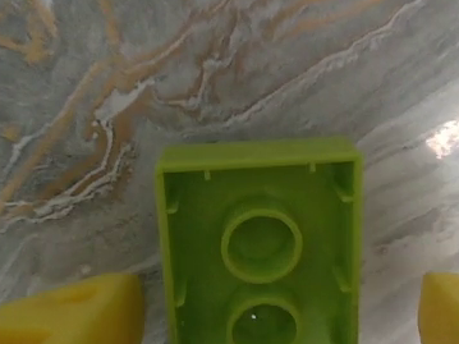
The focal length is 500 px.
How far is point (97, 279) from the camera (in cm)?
8.4
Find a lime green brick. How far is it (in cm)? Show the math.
Position in the image: (260, 216)
Edges: (165, 278), (358, 278)
Span in the image = 358 - 165 = 193 px
Physical span ≈ 3.1 cm
Depth = focal length × physical span / span in the image = 500 × 3.1 / 193 = 8.0 cm
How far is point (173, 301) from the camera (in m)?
0.080
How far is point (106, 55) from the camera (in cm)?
8.3
